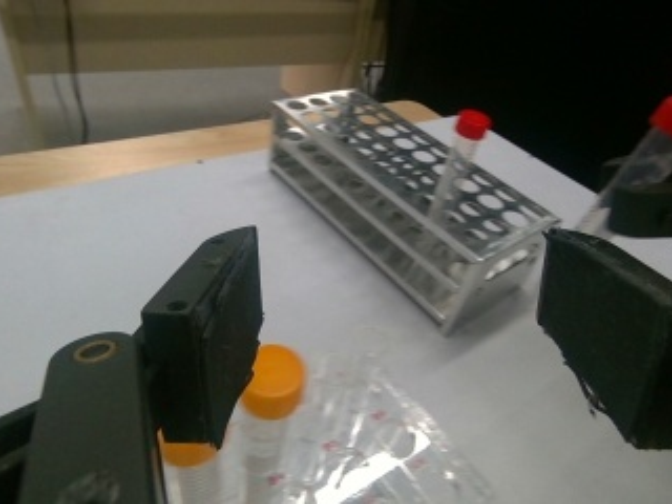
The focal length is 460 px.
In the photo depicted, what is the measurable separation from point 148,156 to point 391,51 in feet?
4.028

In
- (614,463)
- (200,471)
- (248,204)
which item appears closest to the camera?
(200,471)

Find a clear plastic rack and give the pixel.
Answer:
(456, 253)

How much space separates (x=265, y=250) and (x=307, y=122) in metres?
0.116

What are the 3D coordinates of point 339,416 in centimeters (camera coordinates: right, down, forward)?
(0.2, 6.7, 18.6)

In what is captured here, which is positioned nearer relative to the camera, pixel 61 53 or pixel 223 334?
pixel 223 334

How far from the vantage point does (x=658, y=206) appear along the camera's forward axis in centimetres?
17.9

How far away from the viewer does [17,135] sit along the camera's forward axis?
1.728 m

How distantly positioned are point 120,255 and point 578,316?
12.76 inches

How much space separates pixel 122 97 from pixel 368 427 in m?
2.306

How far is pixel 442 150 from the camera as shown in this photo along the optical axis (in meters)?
0.390

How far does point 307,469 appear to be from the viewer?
0.171 meters

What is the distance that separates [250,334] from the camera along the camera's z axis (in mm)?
95

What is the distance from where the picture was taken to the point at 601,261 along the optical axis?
0.082m

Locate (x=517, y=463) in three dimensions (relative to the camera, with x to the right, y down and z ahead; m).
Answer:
(0.105, 0.122, 0.257)

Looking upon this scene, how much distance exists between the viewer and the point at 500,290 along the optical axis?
34.2 centimetres

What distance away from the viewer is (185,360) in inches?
2.75

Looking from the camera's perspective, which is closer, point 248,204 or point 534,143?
point 248,204
